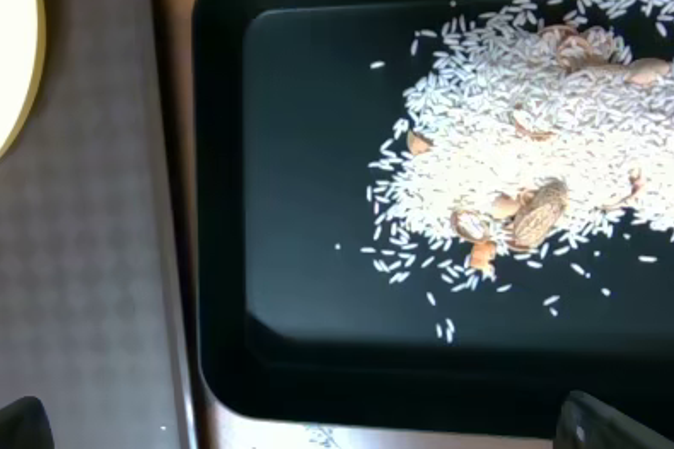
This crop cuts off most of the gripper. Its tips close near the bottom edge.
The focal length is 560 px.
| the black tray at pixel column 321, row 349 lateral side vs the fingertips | right |
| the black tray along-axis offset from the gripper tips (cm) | 14.7 |
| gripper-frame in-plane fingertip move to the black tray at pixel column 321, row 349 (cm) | 1.3 to the right, 8.5 down |
